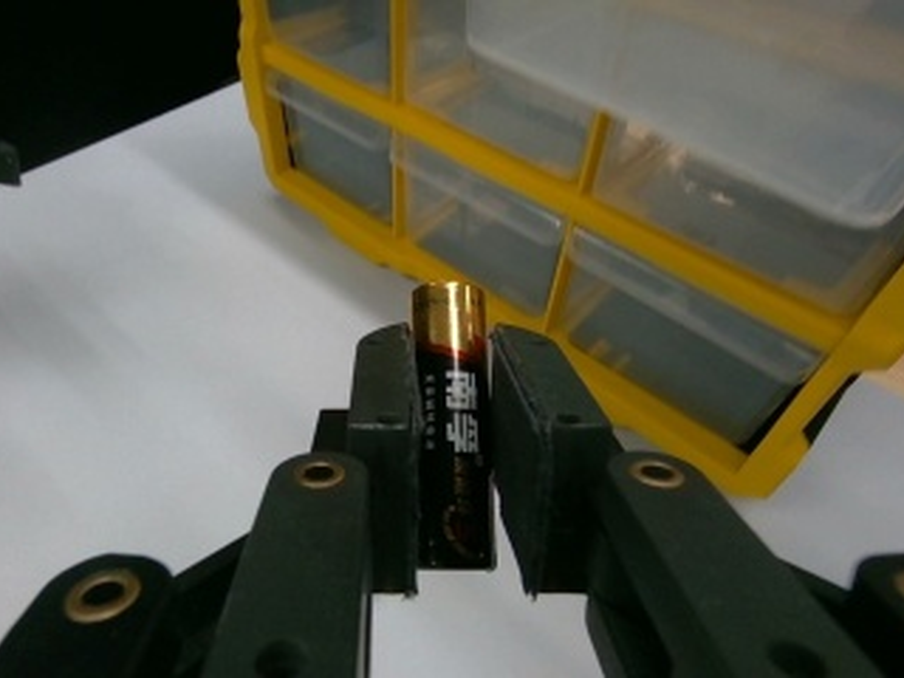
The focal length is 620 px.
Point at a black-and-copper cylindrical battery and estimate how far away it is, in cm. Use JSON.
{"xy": [456, 546], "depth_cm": 8.6}
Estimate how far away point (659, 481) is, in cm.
6.6
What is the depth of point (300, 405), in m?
0.353
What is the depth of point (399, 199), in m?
0.387
